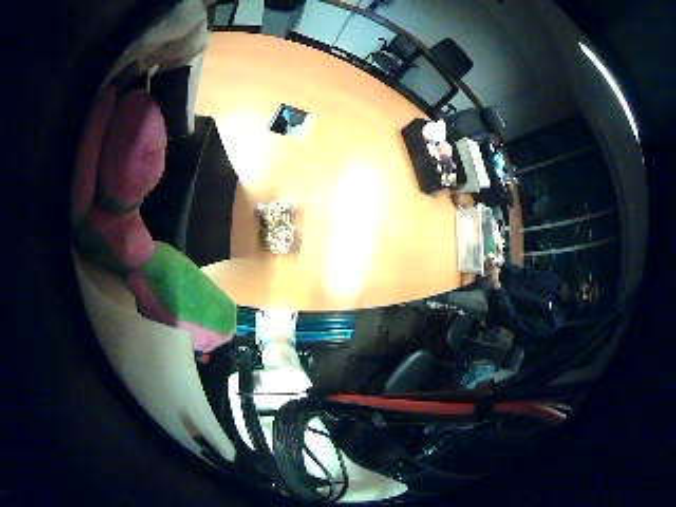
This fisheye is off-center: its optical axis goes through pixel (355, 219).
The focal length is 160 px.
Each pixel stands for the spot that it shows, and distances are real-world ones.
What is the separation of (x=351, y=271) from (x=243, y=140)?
0.62 meters

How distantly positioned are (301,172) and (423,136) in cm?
61.5

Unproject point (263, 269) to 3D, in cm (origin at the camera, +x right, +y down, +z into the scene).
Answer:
(-29.4, 16.4, 42.8)

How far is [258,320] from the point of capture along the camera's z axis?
0.40 m

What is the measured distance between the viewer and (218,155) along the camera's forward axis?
0.25m

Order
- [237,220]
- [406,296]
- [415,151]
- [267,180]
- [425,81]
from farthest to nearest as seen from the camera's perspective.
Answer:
1. [425,81]
2. [415,151]
3. [406,296]
4. [267,180]
5. [237,220]

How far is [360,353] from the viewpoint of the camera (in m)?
1.24

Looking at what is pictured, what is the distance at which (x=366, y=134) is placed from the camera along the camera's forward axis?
0.71 meters

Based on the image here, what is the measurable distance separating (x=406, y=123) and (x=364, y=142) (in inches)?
16.62

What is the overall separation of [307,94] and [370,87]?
1.452ft

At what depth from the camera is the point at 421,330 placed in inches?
63.94

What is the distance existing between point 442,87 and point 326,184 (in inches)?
120.94

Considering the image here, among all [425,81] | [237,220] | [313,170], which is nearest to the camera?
[237,220]

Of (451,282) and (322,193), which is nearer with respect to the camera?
(322,193)

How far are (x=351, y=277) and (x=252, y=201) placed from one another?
431 millimetres

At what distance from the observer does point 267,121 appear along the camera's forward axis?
1.627 ft

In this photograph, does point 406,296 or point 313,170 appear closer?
point 313,170

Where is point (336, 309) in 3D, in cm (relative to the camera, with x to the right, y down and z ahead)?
(-7.6, 33.4, 51.3)

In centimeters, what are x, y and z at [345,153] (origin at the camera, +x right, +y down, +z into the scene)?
(-5.4, -26.6, 63.7)

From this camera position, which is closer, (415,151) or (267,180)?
(267,180)

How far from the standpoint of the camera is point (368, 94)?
2.570 ft

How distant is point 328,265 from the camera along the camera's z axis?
529mm

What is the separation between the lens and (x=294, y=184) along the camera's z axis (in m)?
0.52
